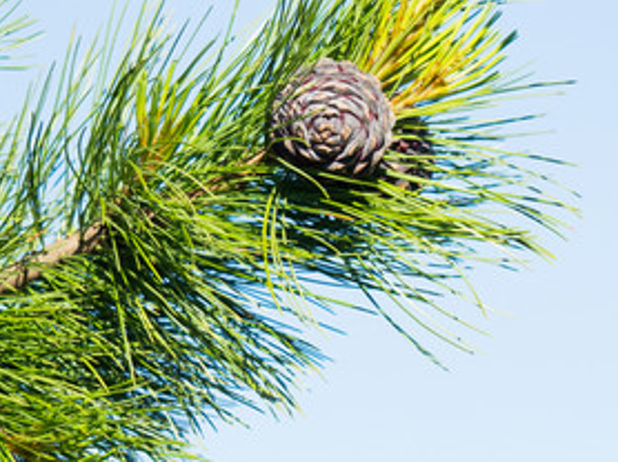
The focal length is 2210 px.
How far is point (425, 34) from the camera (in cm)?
110.5
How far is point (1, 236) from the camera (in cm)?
107.4
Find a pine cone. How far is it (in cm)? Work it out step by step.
Position in the image: (332, 118)
Edges: (276, 103), (390, 134)
Apparent size = sqrt((390 - 276)^2 + (134 - 103)^2) = 118 px
Real size ≈ 5.5 cm
Depth = focal length * real size / apparent size = 2210 * 5.5 / 118 = 103.0 cm
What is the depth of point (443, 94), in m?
1.106
